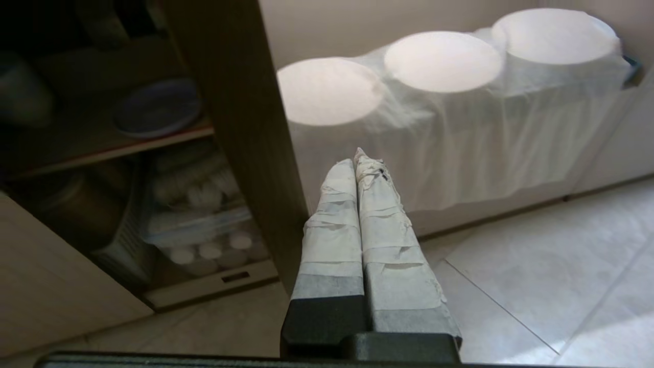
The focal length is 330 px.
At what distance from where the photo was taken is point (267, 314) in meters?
0.915

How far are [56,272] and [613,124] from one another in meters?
1.328

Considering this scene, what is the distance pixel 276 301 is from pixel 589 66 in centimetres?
93.8

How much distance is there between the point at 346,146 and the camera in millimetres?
662

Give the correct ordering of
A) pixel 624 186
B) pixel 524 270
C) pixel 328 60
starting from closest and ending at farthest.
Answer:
pixel 328 60 → pixel 524 270 → pixel 624 186

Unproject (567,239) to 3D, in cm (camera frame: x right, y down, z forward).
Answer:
(71.4, 15.6, 97.0)

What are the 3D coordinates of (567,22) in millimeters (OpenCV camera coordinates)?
(561, -387, 759)

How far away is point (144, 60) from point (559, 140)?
1.015m

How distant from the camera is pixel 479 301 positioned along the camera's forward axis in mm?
871

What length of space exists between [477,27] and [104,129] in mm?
1016

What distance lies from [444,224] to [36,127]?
3.427 ft

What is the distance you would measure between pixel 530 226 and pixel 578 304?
250 millimetres

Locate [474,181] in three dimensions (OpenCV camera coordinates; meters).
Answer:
(0.361, -0.014, 0.812)

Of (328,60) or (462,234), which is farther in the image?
(462,234)

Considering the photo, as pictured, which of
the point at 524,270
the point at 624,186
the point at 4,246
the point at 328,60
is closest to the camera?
the point at 4,246

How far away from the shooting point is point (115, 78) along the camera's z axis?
79.2 cm

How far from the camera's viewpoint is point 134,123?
0.692 m

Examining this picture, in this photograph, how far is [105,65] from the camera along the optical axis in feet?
2.522

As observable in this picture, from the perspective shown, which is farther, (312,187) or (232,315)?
(232,315)

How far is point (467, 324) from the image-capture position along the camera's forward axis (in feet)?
2.751

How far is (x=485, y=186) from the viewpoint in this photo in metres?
0.837

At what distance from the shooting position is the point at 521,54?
70.9cm

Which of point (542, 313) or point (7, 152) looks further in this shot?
point (542, 313)
